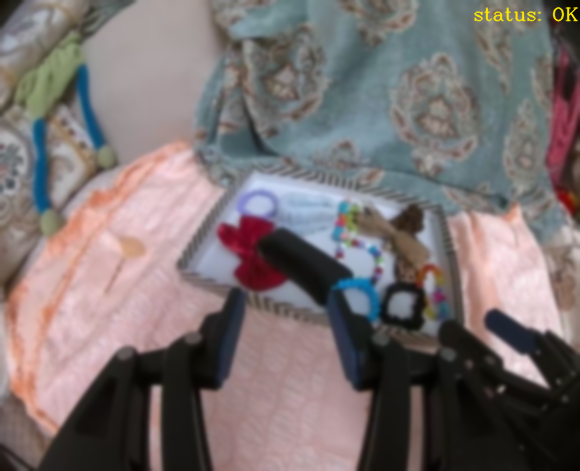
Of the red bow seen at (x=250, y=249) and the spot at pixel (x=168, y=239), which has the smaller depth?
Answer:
red bow seen at (x=250, y=249)
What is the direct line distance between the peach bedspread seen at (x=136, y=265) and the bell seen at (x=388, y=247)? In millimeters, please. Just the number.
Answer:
352
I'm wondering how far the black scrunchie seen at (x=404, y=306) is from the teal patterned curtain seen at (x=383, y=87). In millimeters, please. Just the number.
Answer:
371
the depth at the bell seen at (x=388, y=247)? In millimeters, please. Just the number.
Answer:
299
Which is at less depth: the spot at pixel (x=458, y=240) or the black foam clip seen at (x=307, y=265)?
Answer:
black foam clip seen at (x=307, y=265)
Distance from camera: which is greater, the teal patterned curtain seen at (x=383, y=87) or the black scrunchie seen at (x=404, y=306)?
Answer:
teal patterned curtain
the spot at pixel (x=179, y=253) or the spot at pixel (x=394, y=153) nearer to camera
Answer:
spot at pixel (x=179, y=253)
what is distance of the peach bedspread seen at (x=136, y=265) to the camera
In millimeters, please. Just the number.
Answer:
279
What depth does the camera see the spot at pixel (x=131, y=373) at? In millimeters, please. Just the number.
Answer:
54
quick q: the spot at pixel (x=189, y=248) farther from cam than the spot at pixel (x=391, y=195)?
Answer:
No
